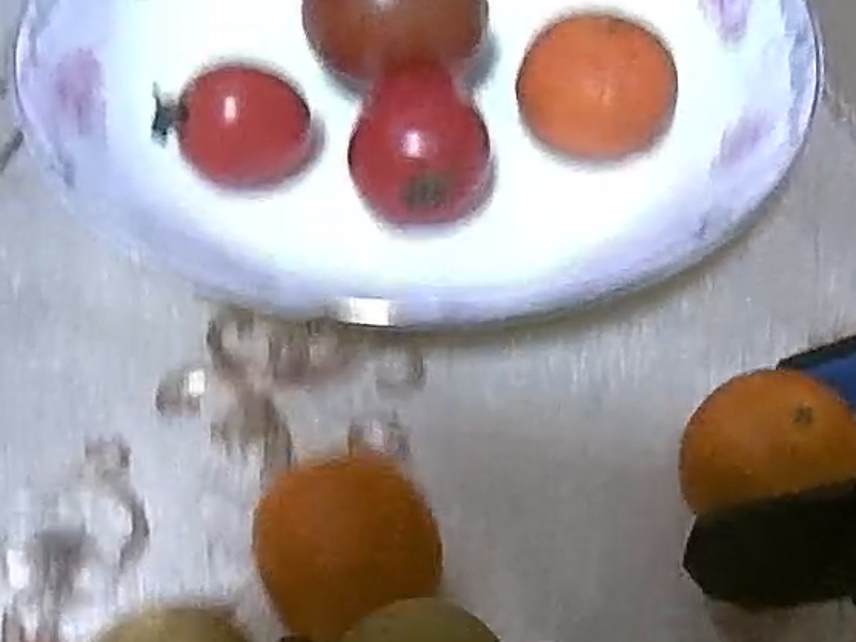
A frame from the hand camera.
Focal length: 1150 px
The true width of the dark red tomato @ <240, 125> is 34 mm.
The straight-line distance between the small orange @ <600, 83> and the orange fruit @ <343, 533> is 117 mm.
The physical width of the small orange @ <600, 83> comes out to 35 mm.
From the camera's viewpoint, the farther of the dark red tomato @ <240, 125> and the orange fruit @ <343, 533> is the dark red tomato.
